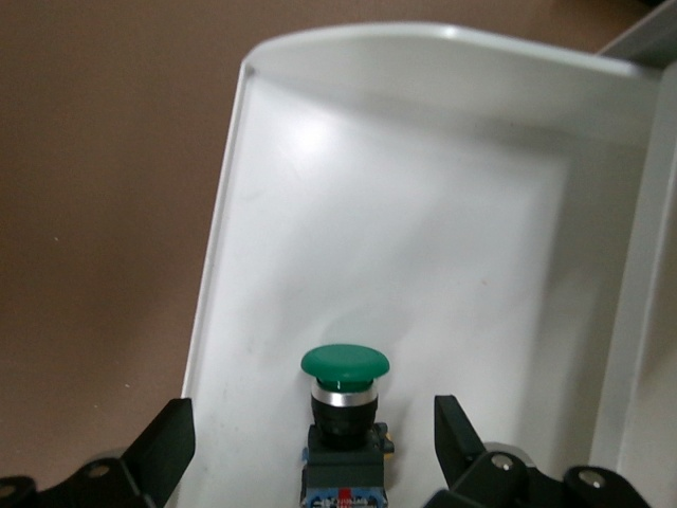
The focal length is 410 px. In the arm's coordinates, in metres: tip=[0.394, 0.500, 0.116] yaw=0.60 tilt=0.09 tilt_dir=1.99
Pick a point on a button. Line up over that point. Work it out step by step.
Button: at (344, 421)
Going straight down, the gripper lands at: (314, 400)
Gap right in the picture ≈ 0.012 m
Gap up in the picture ≈ -0.008 m
Picture right, in the arm's axes = (cos(yaw), sin(yaw)) = (cos(0.60), sin(0.60)) = (0.825, 0.565)
Picture up, in the arm's axes = (-sin(yaw), cos(yaw)) = (-0.565, 0.825)
Move = gap right * picture right + gap up * picture up = 0.012 * (0.825, 0.565) + (-0.008) * (-0.565, 0.825) = (0.014, 0.000) m
Target = tip + move = (0.394, 0.500) + (0.014, 0.000) = (0.408, 0.500) m
Length of the move = sqrt(0.014^2 + 0.000^2) = 0.014 m
Already lined up (within 0.02 m)? 0.014 < 0.02, so yes
